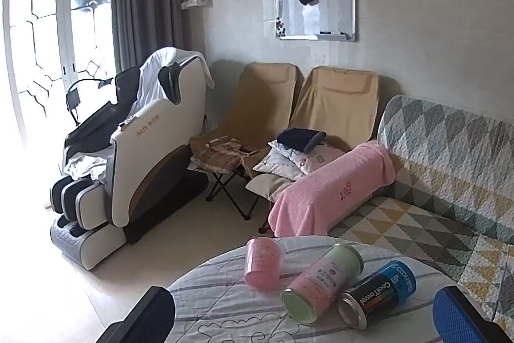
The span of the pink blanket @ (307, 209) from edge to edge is 201 mm.
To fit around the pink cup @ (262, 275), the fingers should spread 53 mm.
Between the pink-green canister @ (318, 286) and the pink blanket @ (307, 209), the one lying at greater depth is the pink blanket.
